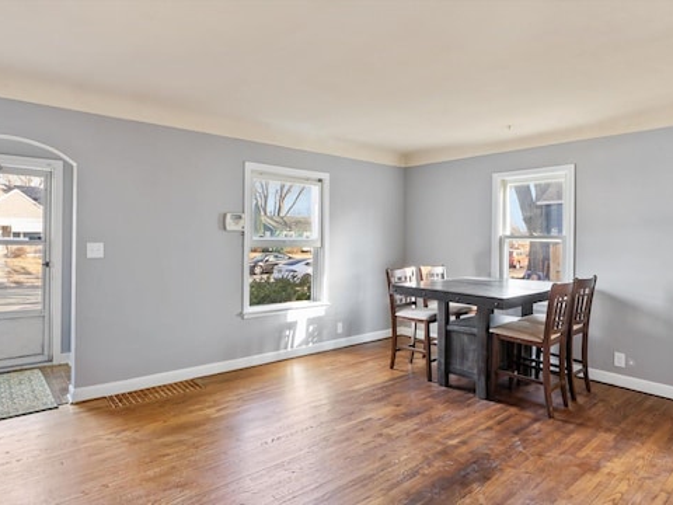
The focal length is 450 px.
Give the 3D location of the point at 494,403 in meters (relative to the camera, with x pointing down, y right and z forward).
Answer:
(1.19, 1.23, 3.67)

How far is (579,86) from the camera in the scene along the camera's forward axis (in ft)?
10.9

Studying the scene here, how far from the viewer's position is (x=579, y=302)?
149 inches

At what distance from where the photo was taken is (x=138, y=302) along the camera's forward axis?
12.1 feet

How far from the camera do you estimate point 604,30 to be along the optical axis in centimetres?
245

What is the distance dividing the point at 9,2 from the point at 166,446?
2525 millimetres

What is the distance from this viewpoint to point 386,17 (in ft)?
7.45

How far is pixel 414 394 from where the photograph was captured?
12.4ft

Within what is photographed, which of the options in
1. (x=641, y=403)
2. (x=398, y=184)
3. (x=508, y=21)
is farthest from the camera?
(x=398, y=184)

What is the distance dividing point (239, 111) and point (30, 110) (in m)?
1.57

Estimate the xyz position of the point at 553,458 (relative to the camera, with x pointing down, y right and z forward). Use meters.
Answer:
(1.22, 1.27, 2.77)

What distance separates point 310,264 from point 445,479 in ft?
9.95

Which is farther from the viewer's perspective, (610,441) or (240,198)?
(240,198)

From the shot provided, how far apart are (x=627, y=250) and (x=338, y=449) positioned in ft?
10.3

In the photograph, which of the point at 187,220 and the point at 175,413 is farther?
the point at 187,220

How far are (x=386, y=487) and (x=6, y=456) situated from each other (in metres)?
2.19

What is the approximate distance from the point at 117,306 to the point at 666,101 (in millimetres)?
4631

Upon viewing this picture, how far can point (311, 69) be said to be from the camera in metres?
2.95

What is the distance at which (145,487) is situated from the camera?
227 cm

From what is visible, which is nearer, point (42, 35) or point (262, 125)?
point (42, 35)

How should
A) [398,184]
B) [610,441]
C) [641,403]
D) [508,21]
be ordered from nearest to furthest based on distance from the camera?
[508,21] → [610,441] → [641,403] → [398,184]

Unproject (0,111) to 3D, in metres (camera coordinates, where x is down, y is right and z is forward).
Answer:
(-0.98, -2.34, 3.01)

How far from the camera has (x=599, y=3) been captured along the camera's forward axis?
7.14 ft
